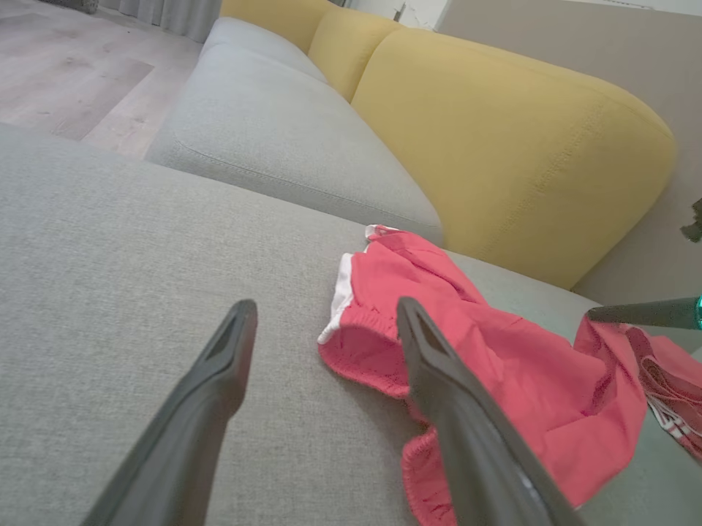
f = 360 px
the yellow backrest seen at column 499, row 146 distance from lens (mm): 728
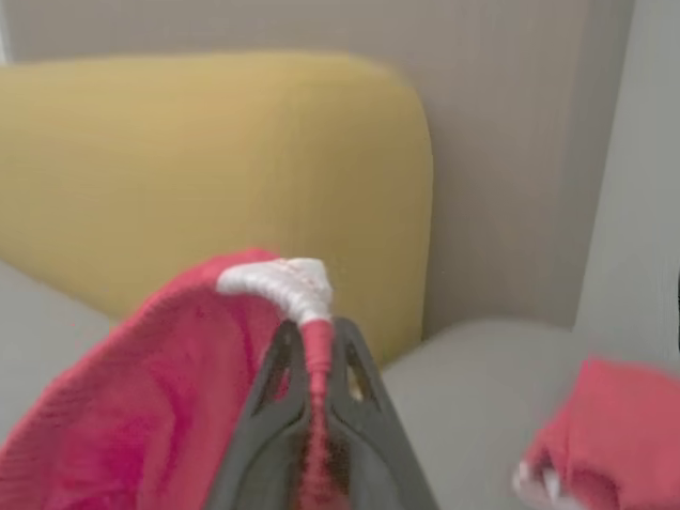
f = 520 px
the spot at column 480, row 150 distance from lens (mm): 718
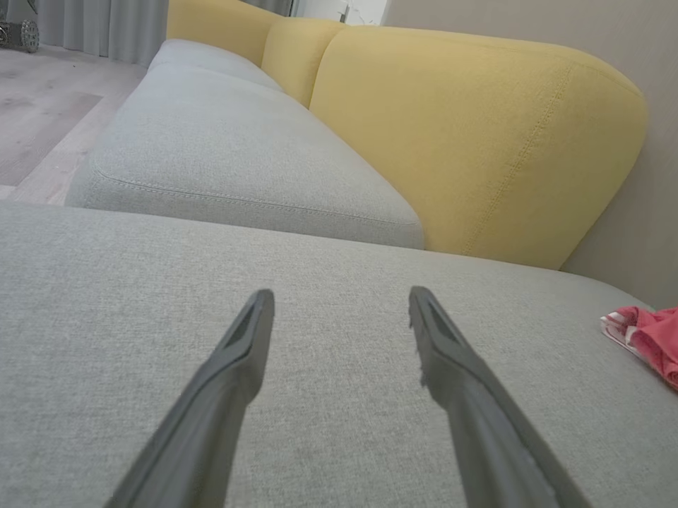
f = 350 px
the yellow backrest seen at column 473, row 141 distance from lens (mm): 617
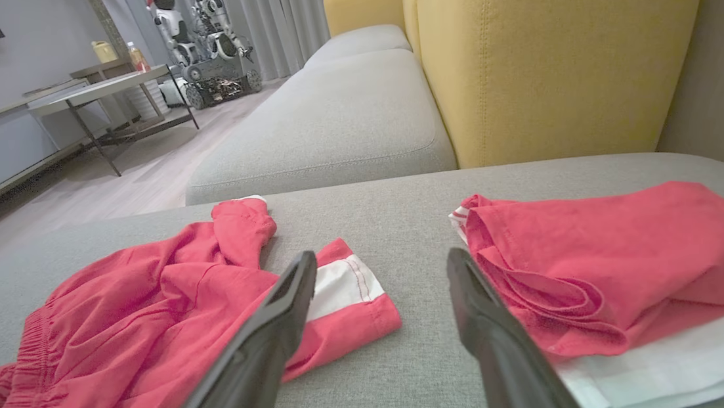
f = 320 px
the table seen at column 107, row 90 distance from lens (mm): 1824
